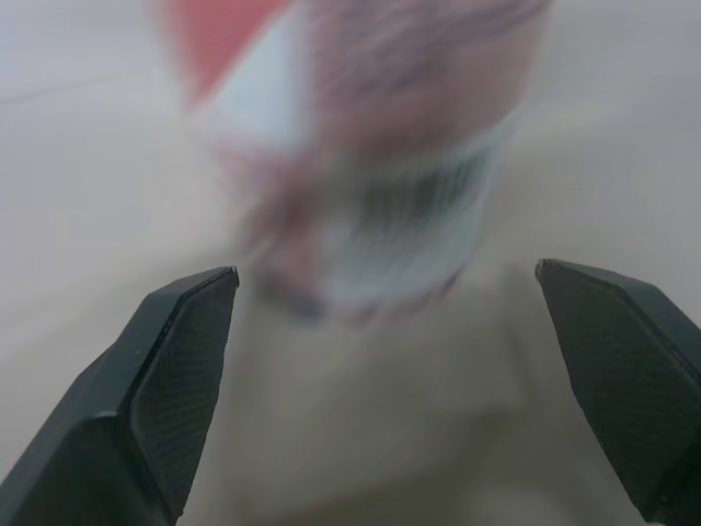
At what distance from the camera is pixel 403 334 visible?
11.1 centimetres

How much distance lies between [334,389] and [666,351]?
0.218ft

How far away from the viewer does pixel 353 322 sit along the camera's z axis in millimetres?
112

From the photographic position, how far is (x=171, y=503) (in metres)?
0.07

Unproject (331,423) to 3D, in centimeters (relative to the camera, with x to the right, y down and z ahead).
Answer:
(-0.4, 3.6, 9.7)

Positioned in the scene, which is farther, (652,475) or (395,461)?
(395,461)

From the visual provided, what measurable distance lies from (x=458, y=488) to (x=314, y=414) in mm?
34

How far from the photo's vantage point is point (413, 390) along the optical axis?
102mm

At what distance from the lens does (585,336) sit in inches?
3.27

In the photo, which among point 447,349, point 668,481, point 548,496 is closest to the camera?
point 668,481

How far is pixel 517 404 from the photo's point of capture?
0.10 m

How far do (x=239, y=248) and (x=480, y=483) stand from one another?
0.266 feet

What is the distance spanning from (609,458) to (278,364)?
71 millimetres

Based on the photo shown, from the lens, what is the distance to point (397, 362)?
0.350ft

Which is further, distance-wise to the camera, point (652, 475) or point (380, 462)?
point (380, 462)

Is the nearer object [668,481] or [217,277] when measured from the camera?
[668,481]

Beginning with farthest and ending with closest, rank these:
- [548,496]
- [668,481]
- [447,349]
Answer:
1. [447,349]
2. [548,496]
3. [668,481]

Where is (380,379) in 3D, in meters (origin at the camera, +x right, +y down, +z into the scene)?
(0.007, 0.028, 0.104)

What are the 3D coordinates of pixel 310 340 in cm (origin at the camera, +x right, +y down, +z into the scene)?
(-1.0, 2.0, 11.0)

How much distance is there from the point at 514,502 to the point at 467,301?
4.8 cm

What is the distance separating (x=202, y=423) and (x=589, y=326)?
0.07m

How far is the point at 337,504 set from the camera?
8.6cm

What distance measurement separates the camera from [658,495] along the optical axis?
6.2cm
